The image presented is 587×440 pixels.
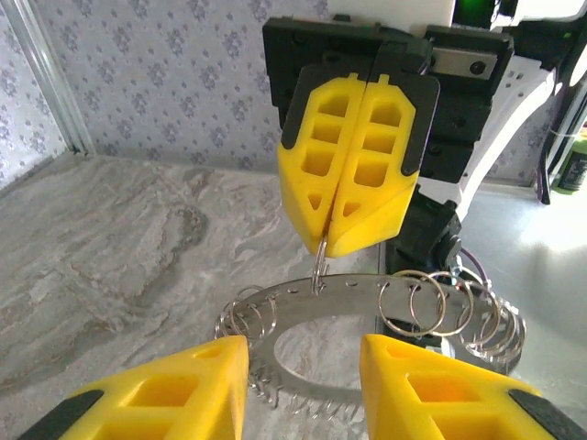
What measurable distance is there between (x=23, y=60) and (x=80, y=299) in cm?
56.1

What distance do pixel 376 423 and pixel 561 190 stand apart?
2.522 ft

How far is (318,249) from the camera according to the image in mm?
122

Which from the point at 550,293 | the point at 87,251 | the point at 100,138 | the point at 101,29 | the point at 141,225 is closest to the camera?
the point at 550,293

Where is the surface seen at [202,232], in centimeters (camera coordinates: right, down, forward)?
(-16.0, 2.0, 60.3)

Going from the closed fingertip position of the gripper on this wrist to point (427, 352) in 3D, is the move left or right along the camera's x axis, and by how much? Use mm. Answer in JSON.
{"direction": "right", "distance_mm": 27}

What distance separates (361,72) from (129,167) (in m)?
0.736

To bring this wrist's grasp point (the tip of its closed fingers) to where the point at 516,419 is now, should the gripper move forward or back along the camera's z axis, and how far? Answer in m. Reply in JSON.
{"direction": "back", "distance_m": 0.038}

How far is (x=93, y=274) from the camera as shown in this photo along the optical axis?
1.739 ft

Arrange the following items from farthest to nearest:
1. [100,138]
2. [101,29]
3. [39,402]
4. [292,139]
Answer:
[100,138], [101,29], [39,402], [292,139]

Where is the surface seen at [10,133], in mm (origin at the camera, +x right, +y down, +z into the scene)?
(-581, -177, 719)

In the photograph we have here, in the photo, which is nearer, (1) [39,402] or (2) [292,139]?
(2) [292,139]

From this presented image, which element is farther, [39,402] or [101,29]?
[101,29]

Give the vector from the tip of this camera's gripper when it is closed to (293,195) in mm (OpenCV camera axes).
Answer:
(-3, -44, 32)

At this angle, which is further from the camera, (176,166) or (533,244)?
(176,166)

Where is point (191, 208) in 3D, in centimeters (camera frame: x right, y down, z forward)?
(-19.4, -2.2, 65.3)

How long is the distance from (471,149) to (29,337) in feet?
1.759

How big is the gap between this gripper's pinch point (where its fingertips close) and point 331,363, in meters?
0.358

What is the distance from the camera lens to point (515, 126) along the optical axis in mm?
400

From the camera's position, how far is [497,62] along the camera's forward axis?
14.3cm

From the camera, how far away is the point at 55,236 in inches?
23.38

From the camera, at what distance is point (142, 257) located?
557 millimetres

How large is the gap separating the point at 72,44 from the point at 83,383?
0.680 meters

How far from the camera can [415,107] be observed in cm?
12.8

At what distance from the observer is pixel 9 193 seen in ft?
2.273

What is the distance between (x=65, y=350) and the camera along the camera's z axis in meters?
0.435

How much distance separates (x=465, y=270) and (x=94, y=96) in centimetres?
83.5
